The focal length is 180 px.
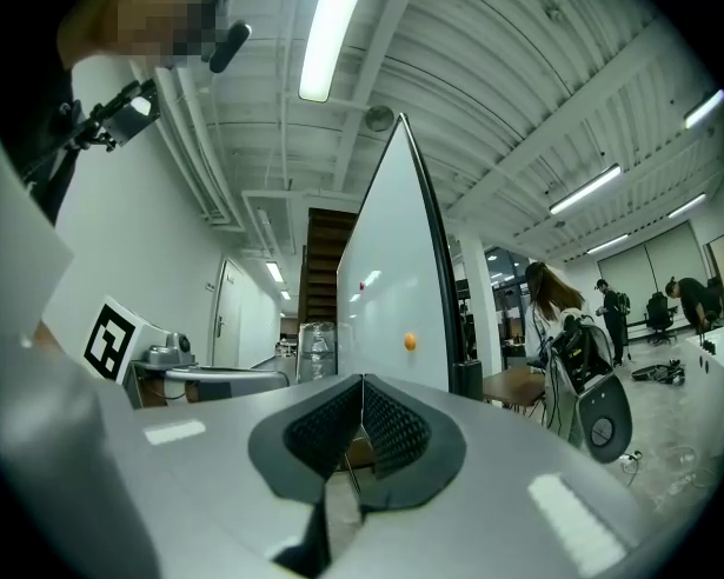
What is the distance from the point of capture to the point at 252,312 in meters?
3.676

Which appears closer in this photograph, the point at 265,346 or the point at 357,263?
the point at 357,263

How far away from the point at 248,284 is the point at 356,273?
357.1 centimetres

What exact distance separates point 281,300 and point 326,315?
1460 millimetres

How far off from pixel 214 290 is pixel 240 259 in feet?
3.320

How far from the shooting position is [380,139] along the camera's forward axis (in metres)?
1.362

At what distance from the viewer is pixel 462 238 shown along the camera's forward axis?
2.370m

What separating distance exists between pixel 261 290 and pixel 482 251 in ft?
15.123

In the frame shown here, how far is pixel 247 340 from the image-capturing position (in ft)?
11.232

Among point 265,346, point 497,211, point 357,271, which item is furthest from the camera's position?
point 265,346

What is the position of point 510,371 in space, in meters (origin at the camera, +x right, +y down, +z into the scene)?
(1.534, 0.854, 1.426)

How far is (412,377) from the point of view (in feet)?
0.984

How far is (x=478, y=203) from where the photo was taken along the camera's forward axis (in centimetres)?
183.4

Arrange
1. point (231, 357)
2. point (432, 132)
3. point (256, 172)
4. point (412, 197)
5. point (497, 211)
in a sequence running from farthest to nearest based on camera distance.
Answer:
1. point (231, 357)
2. point (497, 211)
3. point (256, 172)
4. point (432, 132)
5. point (412, 197)

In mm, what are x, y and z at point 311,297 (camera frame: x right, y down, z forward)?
(-972, 148, 3329)

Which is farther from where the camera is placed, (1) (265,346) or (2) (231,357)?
(1) (265,346)

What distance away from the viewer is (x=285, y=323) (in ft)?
14.177

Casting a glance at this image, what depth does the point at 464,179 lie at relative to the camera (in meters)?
1.756

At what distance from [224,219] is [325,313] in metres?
2.320

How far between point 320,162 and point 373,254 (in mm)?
1675

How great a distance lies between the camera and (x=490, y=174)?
1548 millimetres

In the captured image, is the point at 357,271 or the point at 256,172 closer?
the point at 357,271

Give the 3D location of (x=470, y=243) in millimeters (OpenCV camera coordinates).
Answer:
(1539, -659, 2245)
